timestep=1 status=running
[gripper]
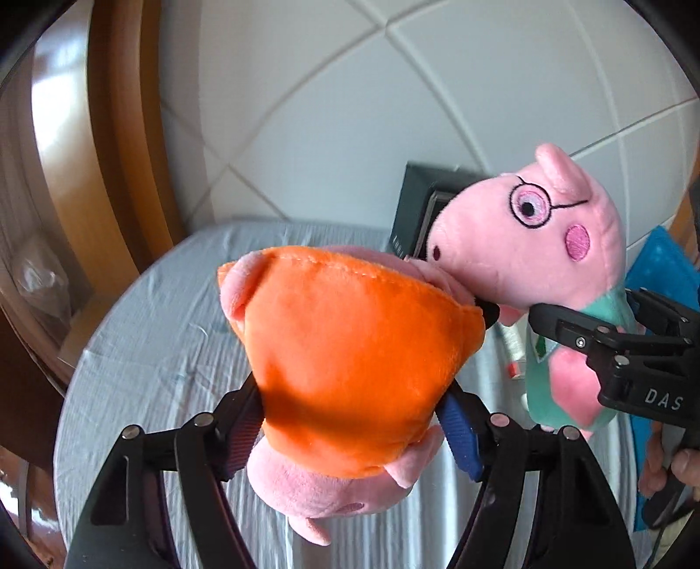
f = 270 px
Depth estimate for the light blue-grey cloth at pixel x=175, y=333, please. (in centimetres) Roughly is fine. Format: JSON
{"value_cm": 34}
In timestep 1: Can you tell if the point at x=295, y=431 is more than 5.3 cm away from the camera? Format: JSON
{"value": true}
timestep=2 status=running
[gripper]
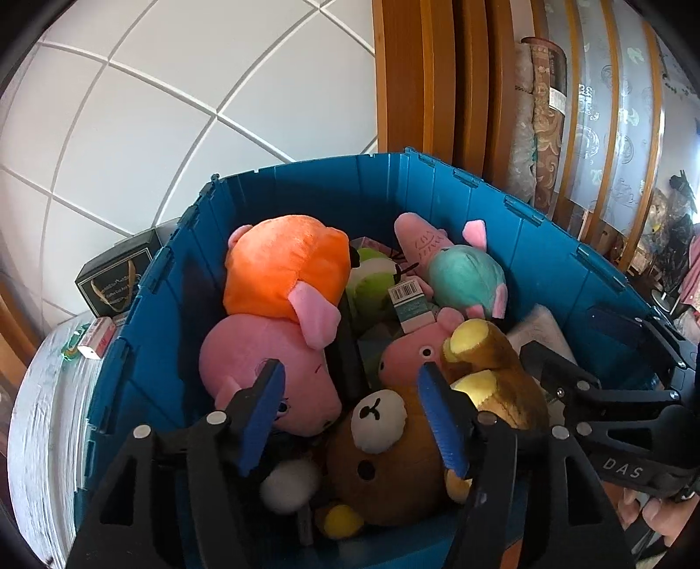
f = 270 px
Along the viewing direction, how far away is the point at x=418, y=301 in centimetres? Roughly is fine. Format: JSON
{"value_cm": 28}
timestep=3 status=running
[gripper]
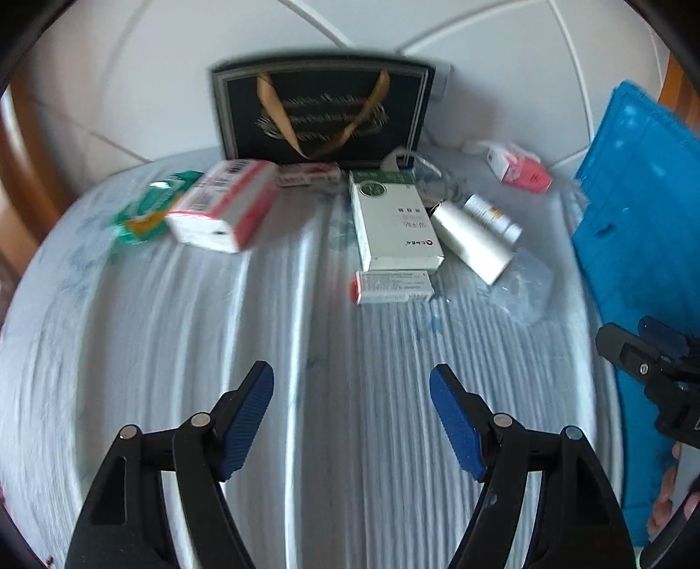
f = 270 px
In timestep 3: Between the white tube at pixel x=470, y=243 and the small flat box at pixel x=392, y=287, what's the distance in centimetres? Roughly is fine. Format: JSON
{"value_cm": 10}
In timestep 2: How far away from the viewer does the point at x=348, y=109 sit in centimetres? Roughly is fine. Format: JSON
{"value_cm": 63}
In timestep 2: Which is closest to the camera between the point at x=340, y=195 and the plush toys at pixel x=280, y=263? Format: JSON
{"value": "plush toys at pixel x=280, y=263"}
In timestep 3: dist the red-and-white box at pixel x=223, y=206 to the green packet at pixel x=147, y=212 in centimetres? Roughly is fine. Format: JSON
{"value_cm": 14}
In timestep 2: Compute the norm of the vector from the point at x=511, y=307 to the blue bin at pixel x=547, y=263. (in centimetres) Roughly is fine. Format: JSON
{"value_cm": 8}
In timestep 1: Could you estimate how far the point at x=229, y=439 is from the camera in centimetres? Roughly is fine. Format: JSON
{"value_cm": 6}
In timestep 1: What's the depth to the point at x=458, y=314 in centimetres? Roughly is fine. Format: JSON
{"value_cm": 9}
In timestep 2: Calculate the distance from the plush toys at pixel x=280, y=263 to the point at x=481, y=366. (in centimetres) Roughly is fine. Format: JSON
{"value_cm": 16}
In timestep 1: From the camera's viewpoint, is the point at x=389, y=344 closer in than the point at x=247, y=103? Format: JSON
{"value": true}
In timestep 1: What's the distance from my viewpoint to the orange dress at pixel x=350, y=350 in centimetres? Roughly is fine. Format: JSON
{"value_cm": 9}
